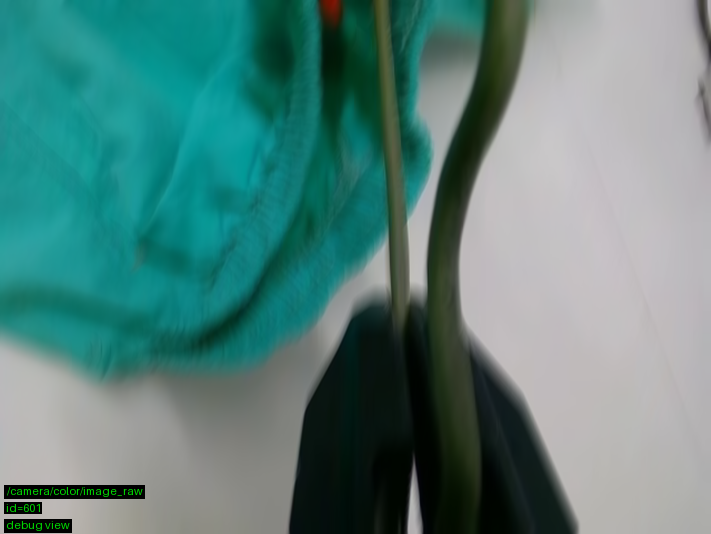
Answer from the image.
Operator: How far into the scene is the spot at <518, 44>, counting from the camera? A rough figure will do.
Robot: Approximately 2 in
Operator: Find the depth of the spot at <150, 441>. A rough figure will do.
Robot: Approximately 6 in
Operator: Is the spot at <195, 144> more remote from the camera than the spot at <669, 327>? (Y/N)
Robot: N
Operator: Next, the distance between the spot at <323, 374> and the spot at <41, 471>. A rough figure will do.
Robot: Approximately 5 in
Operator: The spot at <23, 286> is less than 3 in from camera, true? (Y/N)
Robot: N
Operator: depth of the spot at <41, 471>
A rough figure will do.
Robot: Approximately 5 in
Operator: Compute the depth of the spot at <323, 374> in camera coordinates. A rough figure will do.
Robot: Approximately 3 in
